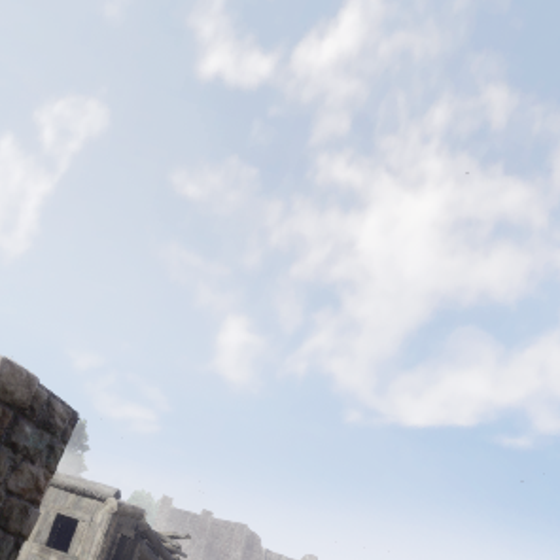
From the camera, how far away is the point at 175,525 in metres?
65.3

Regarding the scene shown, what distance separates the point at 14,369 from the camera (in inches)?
213

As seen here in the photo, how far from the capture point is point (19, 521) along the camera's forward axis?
5396 millimetres

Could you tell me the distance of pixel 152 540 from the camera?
56.0 ft

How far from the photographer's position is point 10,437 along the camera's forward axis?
535cm

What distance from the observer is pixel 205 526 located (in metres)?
65.7

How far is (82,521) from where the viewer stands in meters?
14.7

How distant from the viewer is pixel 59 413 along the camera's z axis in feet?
19.7
